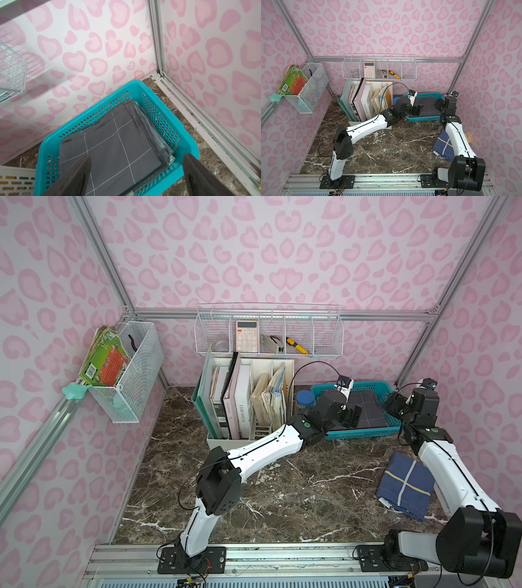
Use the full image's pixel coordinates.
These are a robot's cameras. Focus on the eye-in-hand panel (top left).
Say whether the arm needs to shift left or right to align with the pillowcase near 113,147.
Left
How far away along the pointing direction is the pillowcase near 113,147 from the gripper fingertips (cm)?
13.2 cm
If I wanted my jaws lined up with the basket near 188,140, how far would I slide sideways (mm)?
Right: 104 mm
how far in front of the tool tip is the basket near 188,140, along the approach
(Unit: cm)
9.8 cm
